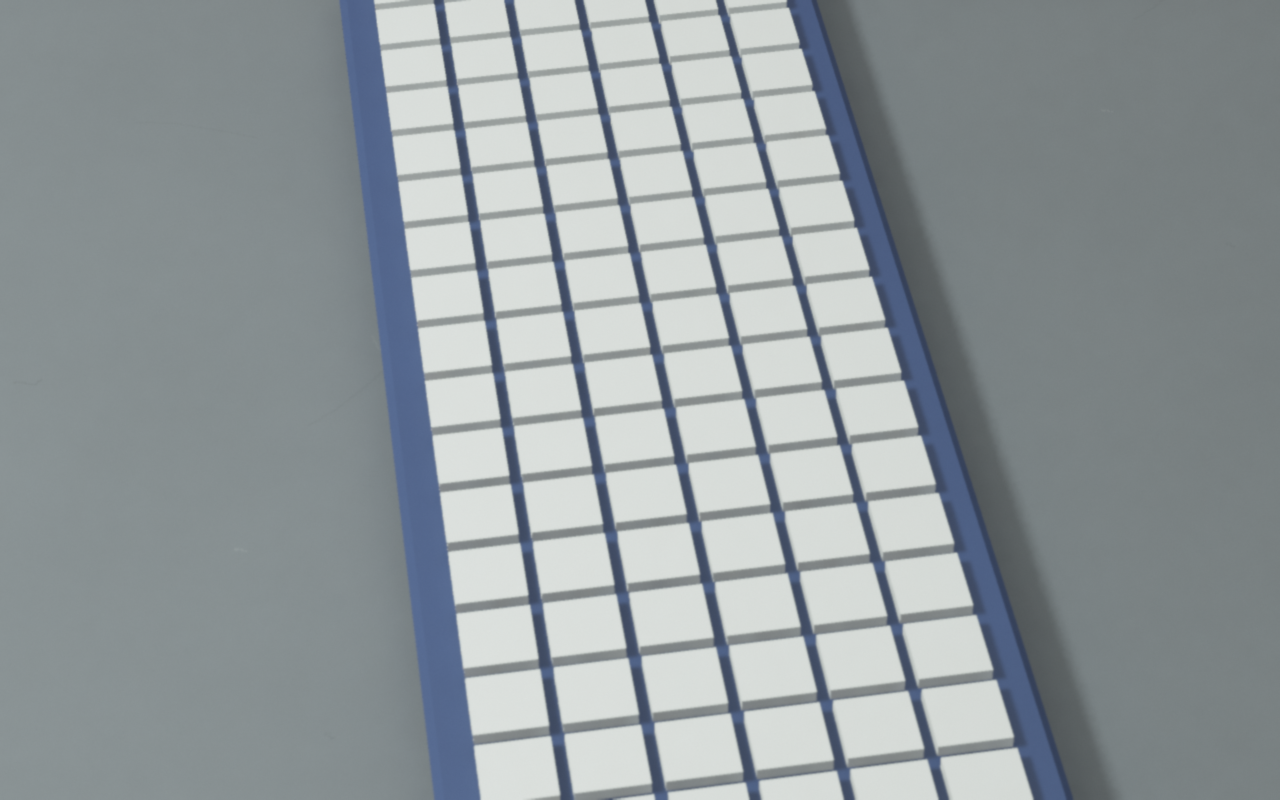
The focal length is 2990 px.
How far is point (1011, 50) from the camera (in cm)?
82.4
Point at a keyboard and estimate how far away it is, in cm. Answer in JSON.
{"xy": [670, 419], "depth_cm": 69.8}
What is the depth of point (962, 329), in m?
0.74
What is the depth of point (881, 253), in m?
0.74
